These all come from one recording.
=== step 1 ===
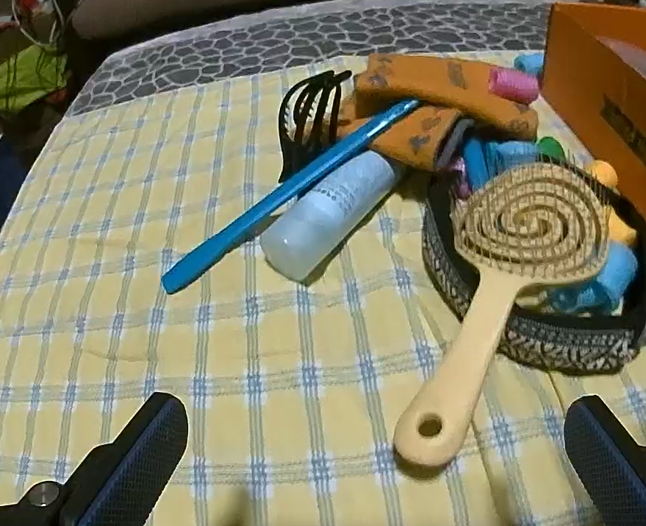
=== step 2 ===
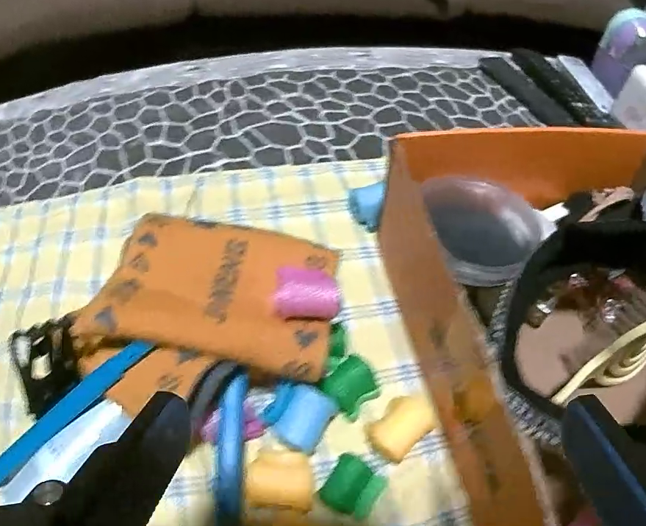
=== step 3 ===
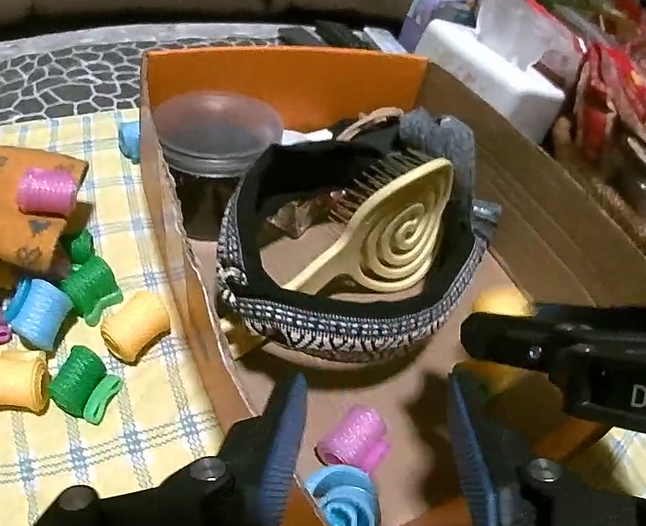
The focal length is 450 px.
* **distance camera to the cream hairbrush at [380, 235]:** 257 millimeters
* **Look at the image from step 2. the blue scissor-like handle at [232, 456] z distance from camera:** 211 millimeters
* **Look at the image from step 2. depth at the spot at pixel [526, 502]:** 147 millimeters
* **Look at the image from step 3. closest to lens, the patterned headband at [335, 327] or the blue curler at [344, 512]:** The blue curler
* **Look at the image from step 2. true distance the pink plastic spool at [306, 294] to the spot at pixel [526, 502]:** 142 millimeters
